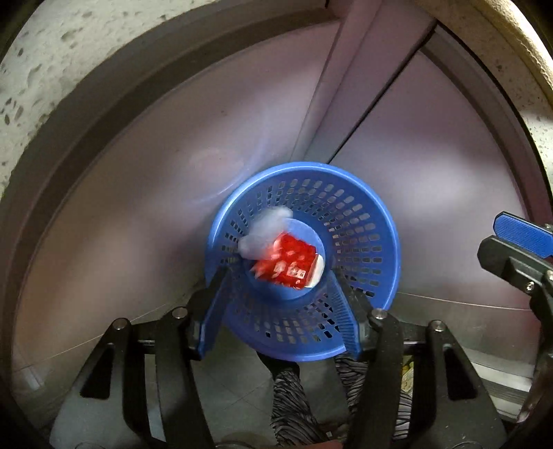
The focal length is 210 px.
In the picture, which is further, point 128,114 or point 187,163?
point 187,163

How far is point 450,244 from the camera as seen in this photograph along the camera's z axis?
0.739 ft

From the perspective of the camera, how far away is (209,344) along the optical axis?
0.075 meters

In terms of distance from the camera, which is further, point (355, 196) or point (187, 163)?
point (355, 196)

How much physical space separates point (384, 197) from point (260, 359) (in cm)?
76.4

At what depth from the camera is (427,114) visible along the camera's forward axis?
0.488ft

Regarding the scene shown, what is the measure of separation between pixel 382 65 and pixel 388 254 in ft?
0.800

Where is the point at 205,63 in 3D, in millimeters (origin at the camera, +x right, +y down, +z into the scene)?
(-31, -66, 69)

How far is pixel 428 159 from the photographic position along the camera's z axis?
185 millimetres

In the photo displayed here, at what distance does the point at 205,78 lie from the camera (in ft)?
0.264

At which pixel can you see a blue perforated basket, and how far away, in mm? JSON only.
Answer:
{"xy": [359, 221], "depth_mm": 318}

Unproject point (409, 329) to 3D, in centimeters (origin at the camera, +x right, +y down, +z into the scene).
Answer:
(5.4, 4.5, 6.7)

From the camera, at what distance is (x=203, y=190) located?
19.0 centimetres

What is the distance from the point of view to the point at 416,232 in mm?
281

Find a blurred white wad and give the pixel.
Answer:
(266, 227)

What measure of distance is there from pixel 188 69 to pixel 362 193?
25.6 centimetres

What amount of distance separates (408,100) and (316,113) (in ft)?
0.395

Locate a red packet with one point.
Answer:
[288,264]

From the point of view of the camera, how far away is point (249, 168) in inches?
9.43

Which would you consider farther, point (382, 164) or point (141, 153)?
point (382, 164)
